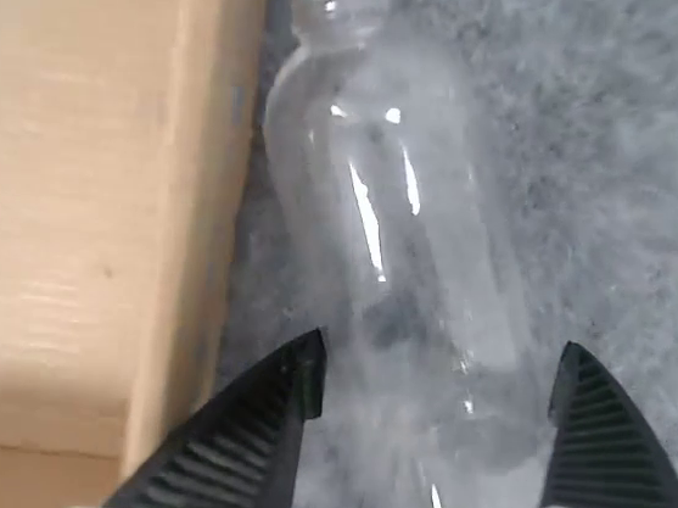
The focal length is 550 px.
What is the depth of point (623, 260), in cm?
13.9
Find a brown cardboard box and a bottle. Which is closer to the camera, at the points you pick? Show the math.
Brown cardboard box: at (118, 73), depth ≈ 11.8 cm
Bottle: at (435, 401), depth ≈ 14.3 cm
Comparison: 11.8 < 14.3
Closer to the camera: brown cardboard box
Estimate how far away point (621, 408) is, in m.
0.104
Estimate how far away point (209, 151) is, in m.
0.078
